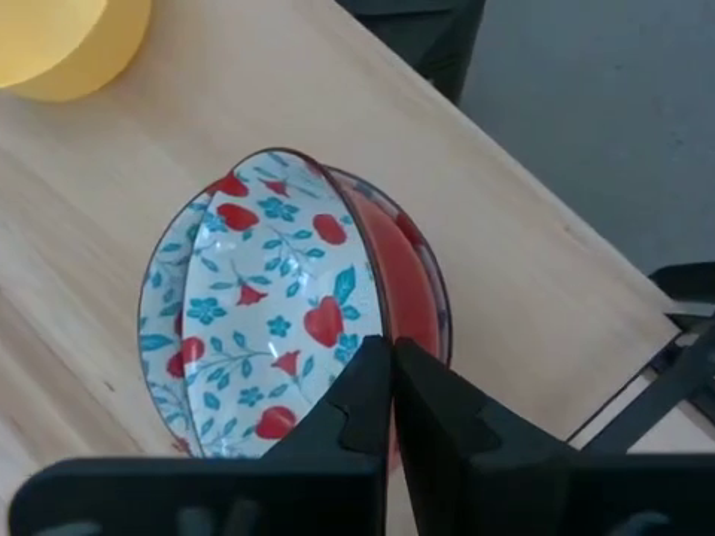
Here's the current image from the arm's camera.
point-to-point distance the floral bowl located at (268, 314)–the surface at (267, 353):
13 millimeters
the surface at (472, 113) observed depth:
1191 millimeters
